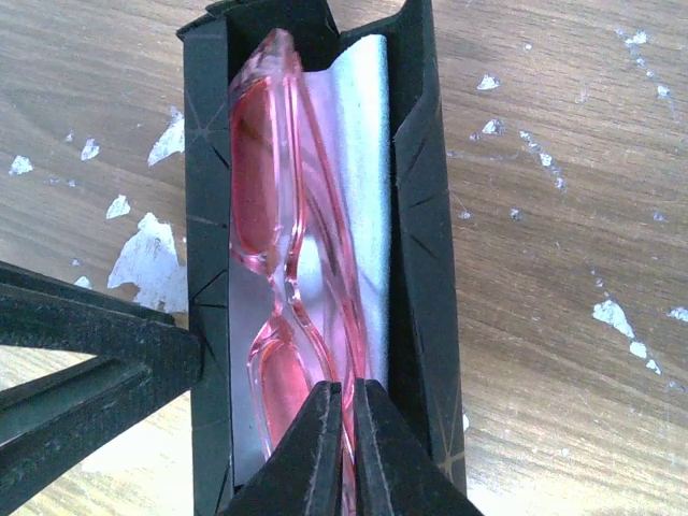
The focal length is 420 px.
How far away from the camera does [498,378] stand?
133 mm

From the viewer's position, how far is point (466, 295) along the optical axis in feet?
0.446

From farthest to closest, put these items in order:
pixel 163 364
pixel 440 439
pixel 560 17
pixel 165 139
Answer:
pixel 165 139
pixel 560 17
pixel 163 364
pixel 440 439

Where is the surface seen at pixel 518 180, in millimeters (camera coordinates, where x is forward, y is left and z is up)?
(134, -55, 26)

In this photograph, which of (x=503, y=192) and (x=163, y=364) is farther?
(x=503, y=192)

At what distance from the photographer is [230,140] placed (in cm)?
12.2

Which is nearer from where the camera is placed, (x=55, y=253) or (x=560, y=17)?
(x=560, y=17)

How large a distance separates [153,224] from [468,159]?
11.7 centimetres

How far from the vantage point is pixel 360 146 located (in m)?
0.116

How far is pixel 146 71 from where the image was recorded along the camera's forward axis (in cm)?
16.3

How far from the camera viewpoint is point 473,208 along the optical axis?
0.448 feet

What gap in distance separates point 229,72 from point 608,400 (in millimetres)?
151

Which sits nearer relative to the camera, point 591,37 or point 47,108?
point 591,37

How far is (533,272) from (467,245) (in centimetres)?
2.2

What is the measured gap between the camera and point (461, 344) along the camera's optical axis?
5.34 inches

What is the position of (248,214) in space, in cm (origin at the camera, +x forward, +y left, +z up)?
(12.0, 2.8, 1.3)

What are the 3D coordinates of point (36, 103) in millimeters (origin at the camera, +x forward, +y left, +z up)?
(173, 129, 65)

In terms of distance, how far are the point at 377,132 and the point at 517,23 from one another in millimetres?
68

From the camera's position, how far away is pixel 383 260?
0.111m

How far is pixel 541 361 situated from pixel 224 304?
98 mm

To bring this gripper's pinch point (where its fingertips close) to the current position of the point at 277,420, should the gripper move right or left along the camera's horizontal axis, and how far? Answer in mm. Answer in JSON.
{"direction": "left", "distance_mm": 20}

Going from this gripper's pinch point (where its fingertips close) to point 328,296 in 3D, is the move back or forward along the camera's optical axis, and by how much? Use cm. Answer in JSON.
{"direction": "forward", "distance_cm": 2.0}

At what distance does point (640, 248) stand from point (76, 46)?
22.1 centimetres

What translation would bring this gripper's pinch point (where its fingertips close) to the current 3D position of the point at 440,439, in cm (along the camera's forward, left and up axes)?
(-0.7, -2.0, -0.5)

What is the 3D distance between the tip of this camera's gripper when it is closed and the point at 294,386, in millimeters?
28

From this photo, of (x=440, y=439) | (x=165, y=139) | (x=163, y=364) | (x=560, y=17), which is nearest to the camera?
(x=440, y=439)

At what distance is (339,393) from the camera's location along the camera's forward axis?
8.6cm
